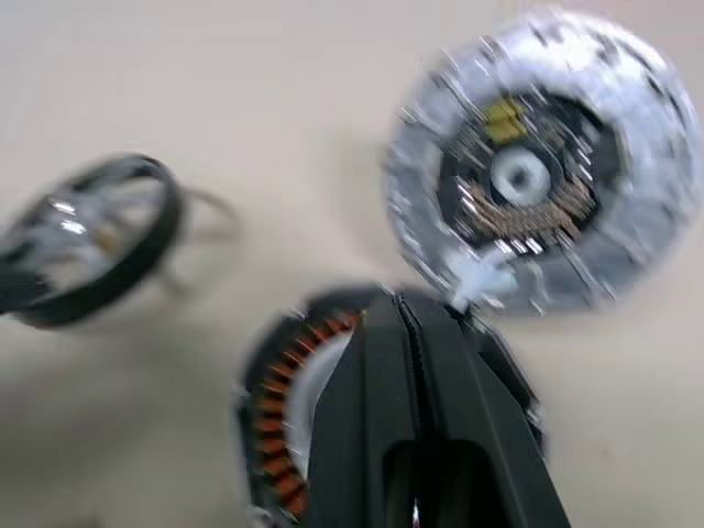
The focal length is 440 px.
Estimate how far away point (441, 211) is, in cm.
15.2
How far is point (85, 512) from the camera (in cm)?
13.3
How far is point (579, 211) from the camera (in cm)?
13.3
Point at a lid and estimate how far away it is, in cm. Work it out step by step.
Position in the image: (540, 165)
Endpoints: (480, 41), (608, 301)
Size in pixels = √((608 − 480)² + (301 − 41)²) = 290 px
Physical size ≈ 8.9 cm
Distance from the camera = focal length × physical size ÷ size in pixels = 440 × 8.9 ÷ 290 = 13.5 cm
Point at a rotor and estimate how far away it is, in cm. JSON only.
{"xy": [89, 238], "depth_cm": 16.5}
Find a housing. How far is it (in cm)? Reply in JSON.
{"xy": [287, 414], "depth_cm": 13.2}
